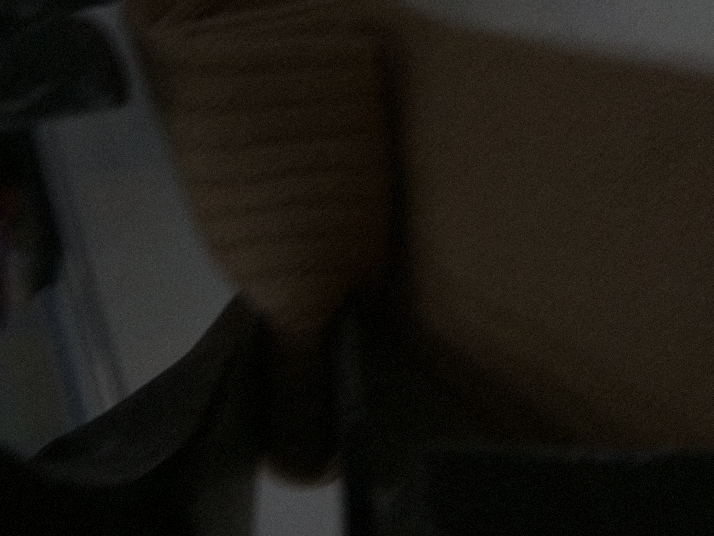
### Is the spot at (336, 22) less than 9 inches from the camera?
Yes

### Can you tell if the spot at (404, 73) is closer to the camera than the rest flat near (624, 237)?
No

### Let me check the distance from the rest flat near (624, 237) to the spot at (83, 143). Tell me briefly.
Best guess: 11.2 inches.

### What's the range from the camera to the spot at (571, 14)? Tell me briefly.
4.2 inches from the camera.

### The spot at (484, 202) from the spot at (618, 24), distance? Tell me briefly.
About 1.4 inches apart.

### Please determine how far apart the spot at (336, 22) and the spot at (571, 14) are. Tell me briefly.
Somewhere around 1.6 inches.

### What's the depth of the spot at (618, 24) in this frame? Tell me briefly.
Around 4.0 inches.

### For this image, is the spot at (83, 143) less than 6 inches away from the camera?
No

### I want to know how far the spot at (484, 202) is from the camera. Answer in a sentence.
The depth is 4.8 inches.

